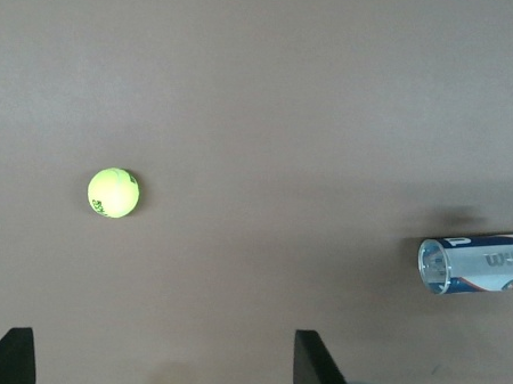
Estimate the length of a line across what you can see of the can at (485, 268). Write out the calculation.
Real span ≈ 7.4 cm
Opposite edges: (484, 235), (486, 290)
Span in the image = √((486 - 484)² + (290 - 235)²) = 55 px
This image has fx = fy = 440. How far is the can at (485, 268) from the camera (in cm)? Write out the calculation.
Distance from the camera = focal length · real span / span in the image = 440 · 7.4 / 55 = 59.2 cm
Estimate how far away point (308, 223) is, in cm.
63.6
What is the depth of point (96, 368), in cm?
67.3
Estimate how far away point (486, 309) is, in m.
0.649
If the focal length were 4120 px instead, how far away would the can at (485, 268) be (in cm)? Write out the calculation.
Distance from the camera = focal length · real span / span in the image = 4120 · 7.4 / 55 = 554.3 cm
